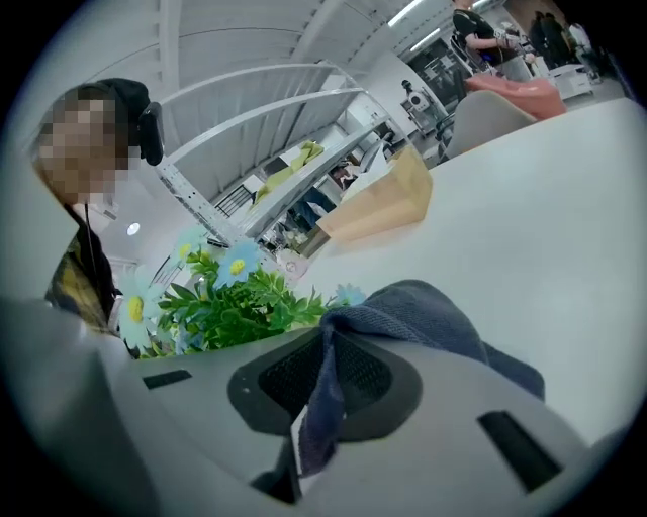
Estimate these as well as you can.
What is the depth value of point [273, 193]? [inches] 22.8 in.
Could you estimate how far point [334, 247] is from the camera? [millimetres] 402 mm.
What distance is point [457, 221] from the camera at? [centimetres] 14.2 cm.
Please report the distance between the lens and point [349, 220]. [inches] 11.2 in.
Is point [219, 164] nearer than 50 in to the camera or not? Yes.
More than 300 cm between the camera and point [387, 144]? No.
